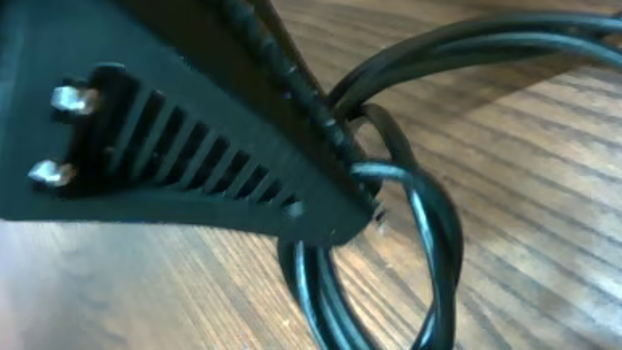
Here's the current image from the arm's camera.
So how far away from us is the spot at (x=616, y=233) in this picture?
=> 5 inches.
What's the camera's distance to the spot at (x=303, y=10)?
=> 10 inches.
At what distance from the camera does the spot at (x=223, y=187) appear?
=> 4 inches.
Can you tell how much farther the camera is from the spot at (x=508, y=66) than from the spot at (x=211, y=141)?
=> 3 inches.
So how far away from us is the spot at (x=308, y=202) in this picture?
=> 4 inches.
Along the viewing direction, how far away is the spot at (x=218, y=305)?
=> 10 inches.
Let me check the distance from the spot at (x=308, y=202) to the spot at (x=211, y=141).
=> 1 inch.
